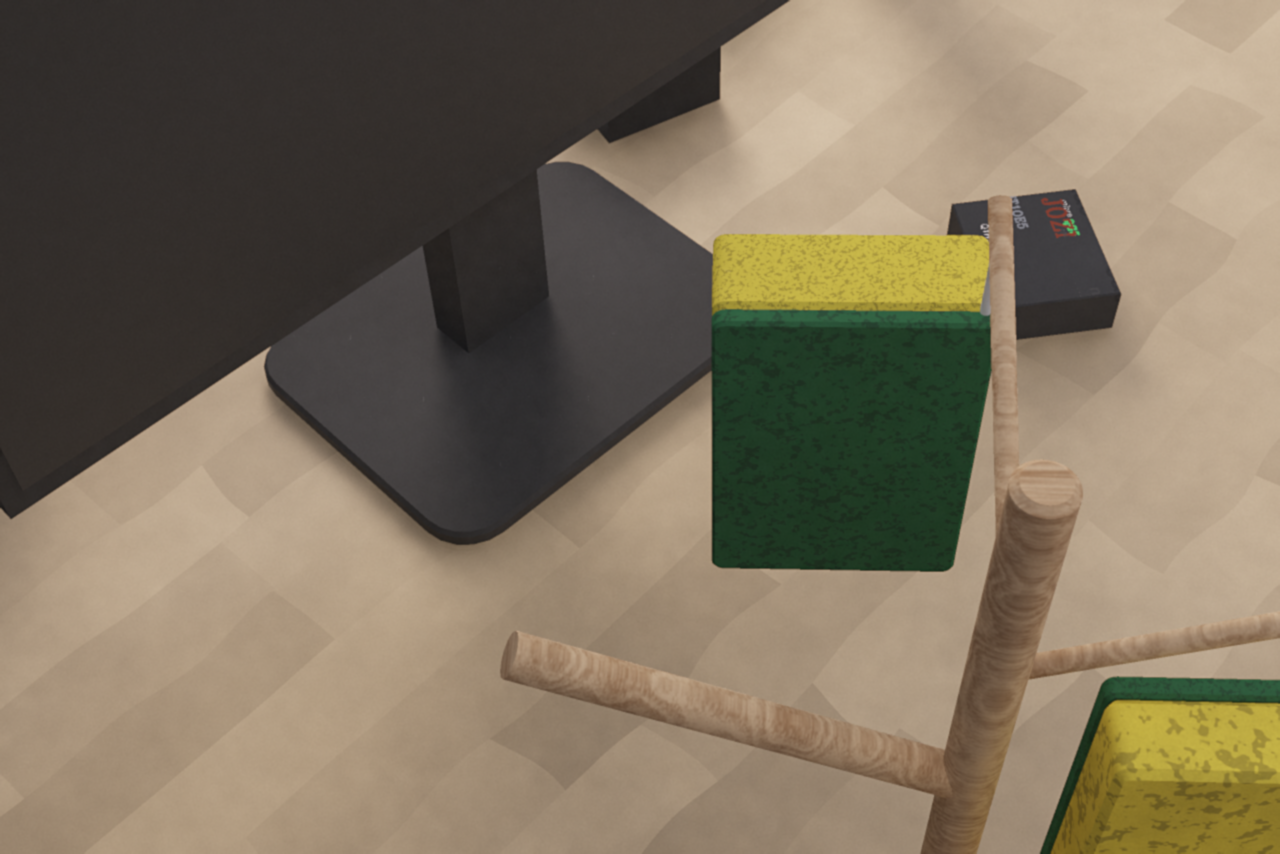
Identify the one closer to the camera: the monitor at pixel [314, 186] or the sponge at pixel [845, 398].
The sponge

Would you say pixel [205, 333] is behind the box at pixel [1050, 263], depth-wise, from the camera's view? Reply YES or NO.
NO

I'm trying to figure out if pixel [296, 297] or pixel [484, 289] is closer to the camera. Which?
Pixel [296, 297]

Which sits closer to the camera, pixel [806, 419] or pixel [213, 267], in this frame?
Pixel [806, 419]

Tell me the distance from the viewpoint to pixel [126, 366].
Roughly 68.0 centimetres

Let me check the distance from the sponge at pixel [845, 398] to the monitor at pixel [314, 186].
Roughly 31.3 centimetres

